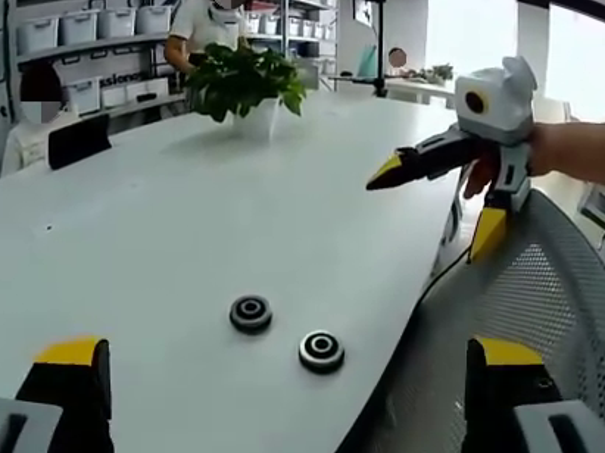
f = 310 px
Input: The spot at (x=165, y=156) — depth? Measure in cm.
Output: 79.4 cm.
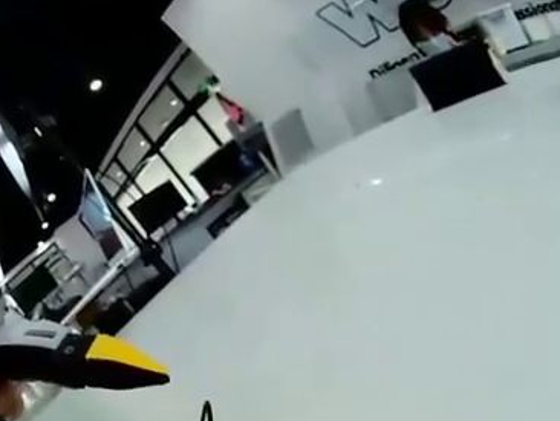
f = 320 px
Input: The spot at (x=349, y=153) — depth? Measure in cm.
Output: 89.2 cm.
